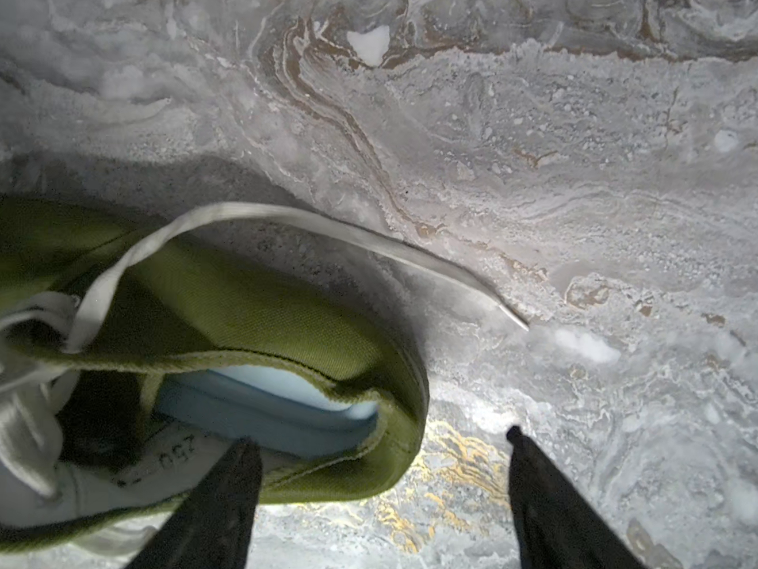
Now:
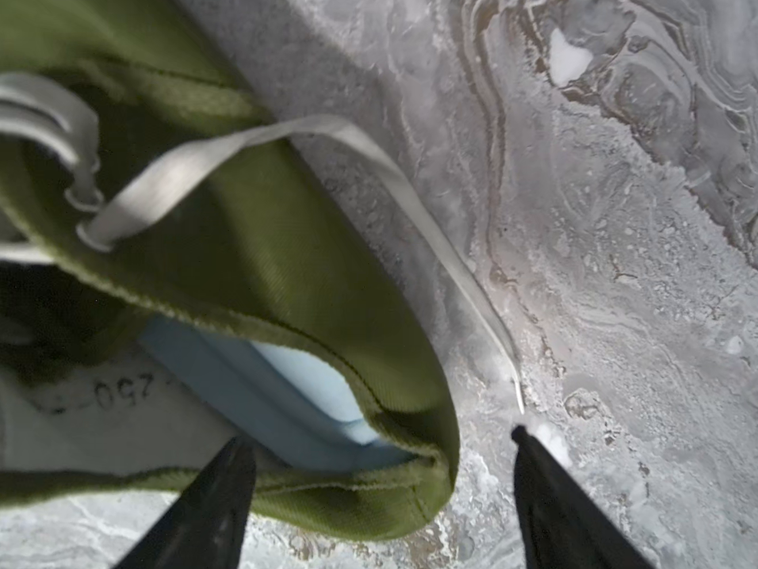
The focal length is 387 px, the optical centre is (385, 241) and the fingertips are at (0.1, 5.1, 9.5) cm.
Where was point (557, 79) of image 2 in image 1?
[372, 62]
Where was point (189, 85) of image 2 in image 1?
[111, 243]
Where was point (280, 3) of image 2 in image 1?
[171, 159]
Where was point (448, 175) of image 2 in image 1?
[337, 184]
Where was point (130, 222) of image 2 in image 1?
[88, 328]
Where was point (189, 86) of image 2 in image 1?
[111, 244]
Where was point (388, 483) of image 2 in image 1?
[378, 438]
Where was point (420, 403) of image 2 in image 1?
[363, 363]
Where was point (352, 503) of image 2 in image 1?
[360, 467]
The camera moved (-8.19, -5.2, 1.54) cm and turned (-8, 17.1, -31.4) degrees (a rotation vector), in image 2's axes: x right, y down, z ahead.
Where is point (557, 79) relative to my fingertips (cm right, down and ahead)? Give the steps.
In image 1: (372, 62)
Lens distortion: small
Without the rotation = (372, 62) rotated by (8, -17.1, 31.4) degrees = (375, -20)
Parallax in x = 375 - 557 = -182 px
Pixels from centre = 375 - 385 = -10 px
Depth = (focal length * move right - pixels from centre * move ahead) / parallax = (387 * (-8.19) - (-10) * 1.54) / (-182) = (-3169.53 - (-15.4)) / (-182) = -3154.13 / (-182) = 17.3 cm
Right of the camera ≈ 7.7 cm
Down from the camera ≈ -6.8 cm
From the fingertips = (right, down, depth) - fingertips = (7.7, -6.8, 17.3) - (0.1, 5.1, 9.5) = (7.6, -11.9, 7.8) cm
Between the fingers? no
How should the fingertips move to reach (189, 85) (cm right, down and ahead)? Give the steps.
In image 1: (111, 243)
Lens distortion: small
Without the rotation = (111, 243) rotated by (8, -17.1, 31.4) degrees = (-53, -54)
Parallax in x = -53 - 189 = -242 px
Pixels from centre = -53 - 385 = -438 px
Depth = (focal length * move right - pixels from centre * move ahead) / parallax = (387 * (-8.19) - (-438) * 1.54) / (-242) = (-3169.53 - (-674.52)) / (-242) = -2495.01 / (-242) = 10.3 cm
Right of the camera ≈ -5.2 cm
Down from the camera ≈ -3.9 cm
From the fingertips = (right, down, depth) - fingertips = (-5.2, -3.9, 10.3) - (0.1, 5.1, 9.5) = (-5.3, -9.0, 0.8) cm
Between the fingers? no
